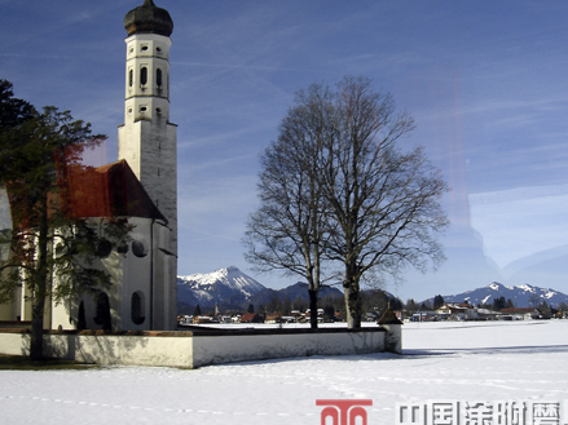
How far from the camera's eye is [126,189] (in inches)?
1401

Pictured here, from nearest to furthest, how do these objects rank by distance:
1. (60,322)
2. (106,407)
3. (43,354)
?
(106,407) → (43,354) → (60,322)

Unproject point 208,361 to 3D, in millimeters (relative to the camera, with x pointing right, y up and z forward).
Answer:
(-2797, -5520, 24025)

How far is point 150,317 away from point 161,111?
15387 mm

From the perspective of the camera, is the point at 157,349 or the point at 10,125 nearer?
the point at 157,349

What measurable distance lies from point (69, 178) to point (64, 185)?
465mm

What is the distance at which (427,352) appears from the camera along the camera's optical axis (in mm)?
33728

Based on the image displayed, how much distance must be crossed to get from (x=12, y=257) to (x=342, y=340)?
14.6 meters

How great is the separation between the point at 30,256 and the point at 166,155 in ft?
58.2

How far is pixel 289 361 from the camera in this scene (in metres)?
25.6

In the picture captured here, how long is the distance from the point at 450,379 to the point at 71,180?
1711 cm

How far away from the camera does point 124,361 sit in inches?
992

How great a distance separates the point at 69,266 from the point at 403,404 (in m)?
16.6

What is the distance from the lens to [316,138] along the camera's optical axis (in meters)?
30.8

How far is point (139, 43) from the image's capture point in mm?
43754

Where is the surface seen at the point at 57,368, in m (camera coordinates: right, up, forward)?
(-8.69, -6.00, 24.58)

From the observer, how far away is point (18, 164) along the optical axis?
26113 millimetres

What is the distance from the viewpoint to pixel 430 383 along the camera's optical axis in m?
18.3

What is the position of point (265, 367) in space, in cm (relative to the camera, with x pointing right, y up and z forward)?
(-66, -555, 2325)

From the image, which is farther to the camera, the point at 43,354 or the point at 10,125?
the point at 10,125

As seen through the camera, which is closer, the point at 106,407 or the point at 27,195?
the point at 106,407

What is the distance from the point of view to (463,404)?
14.0m

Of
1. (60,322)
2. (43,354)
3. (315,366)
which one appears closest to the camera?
(315,366)
